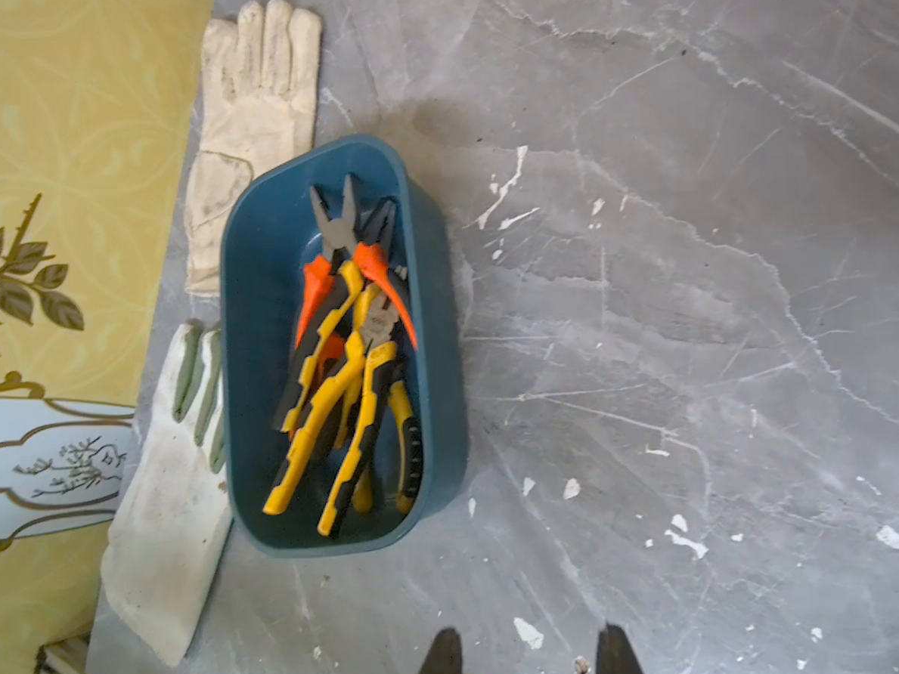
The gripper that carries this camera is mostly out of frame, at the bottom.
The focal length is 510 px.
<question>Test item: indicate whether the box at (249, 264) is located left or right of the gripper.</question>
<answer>Left.</answer>
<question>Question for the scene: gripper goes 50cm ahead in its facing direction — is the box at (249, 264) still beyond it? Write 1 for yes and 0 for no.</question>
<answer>0</answer>
